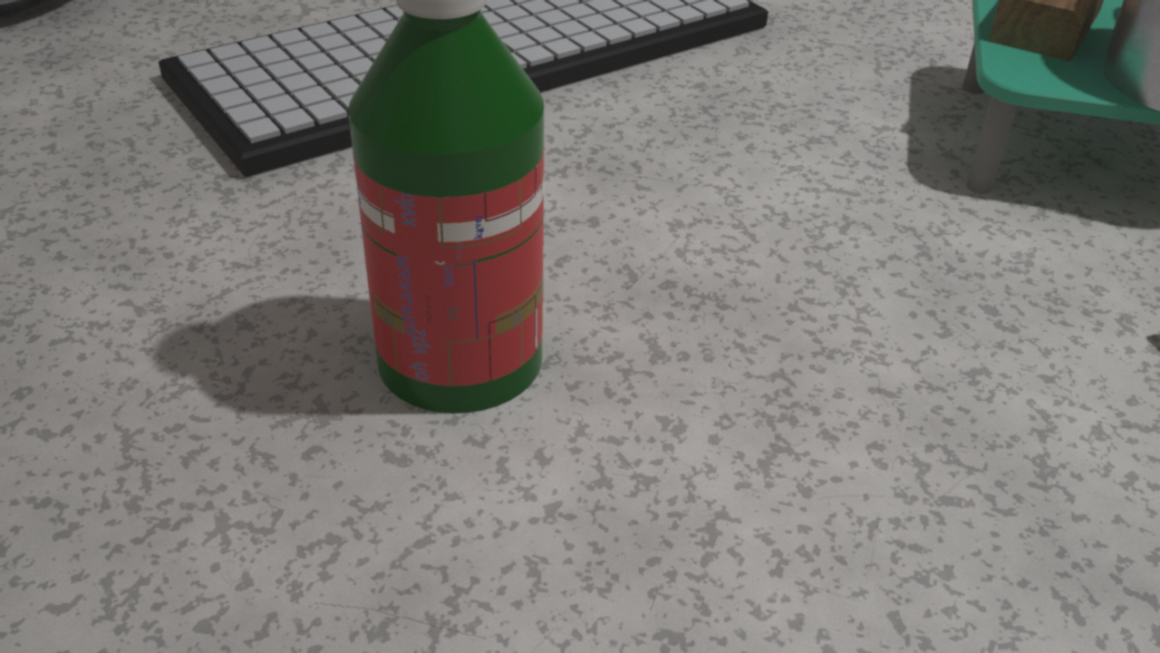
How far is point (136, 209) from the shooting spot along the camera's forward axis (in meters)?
0.554

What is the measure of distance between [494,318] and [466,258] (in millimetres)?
32

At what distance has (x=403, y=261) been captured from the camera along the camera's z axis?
40.5 cm

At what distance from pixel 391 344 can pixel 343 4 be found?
1.299 feet

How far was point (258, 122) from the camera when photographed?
59.1cm

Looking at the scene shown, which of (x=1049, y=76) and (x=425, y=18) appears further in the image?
(x=1049, y=76)

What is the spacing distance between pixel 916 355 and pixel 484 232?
204mm

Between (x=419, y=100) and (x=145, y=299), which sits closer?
(x=419, y=100)

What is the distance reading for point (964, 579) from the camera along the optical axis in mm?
390

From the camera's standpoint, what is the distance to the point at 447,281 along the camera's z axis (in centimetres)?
40.6

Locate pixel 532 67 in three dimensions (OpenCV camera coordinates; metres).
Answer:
(-0.028, -0.151, 0.656)

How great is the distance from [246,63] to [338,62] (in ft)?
0.171

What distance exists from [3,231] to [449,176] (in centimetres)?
28.1

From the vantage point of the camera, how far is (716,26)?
2.339ft

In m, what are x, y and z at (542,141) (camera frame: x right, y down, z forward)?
(-0.014, -0.067, 0.403)

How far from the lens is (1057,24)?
1.843ft

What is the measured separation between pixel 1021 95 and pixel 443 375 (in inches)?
12.42

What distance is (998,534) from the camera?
40.6 cm

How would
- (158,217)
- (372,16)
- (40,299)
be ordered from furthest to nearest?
(372,16), (158,217), (40,299)

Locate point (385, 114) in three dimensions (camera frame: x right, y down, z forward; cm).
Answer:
(-6.5, -7.1, 37.6)

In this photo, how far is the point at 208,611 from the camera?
37.1 cm

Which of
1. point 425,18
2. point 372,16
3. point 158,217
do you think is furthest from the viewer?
point 372,16

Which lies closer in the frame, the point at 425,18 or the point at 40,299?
the point at 425,18
